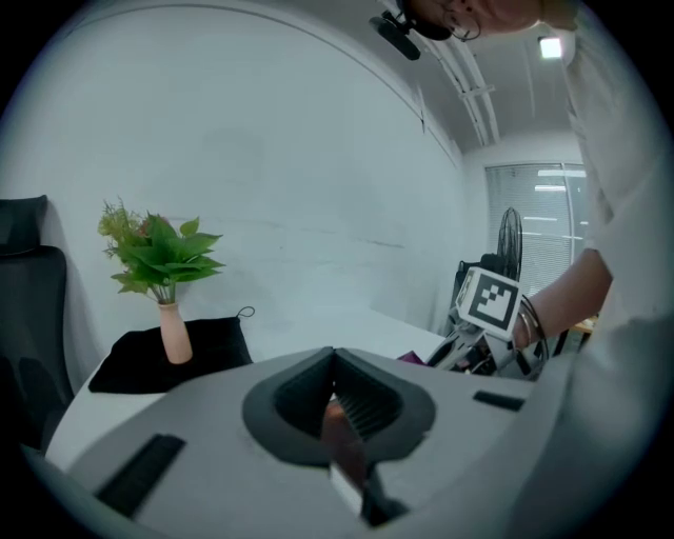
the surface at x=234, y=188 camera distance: 361 mm
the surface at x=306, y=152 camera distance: 461 mm
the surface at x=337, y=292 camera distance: 608 mm
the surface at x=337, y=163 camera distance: 533 mm
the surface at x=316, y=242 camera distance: 530 mm
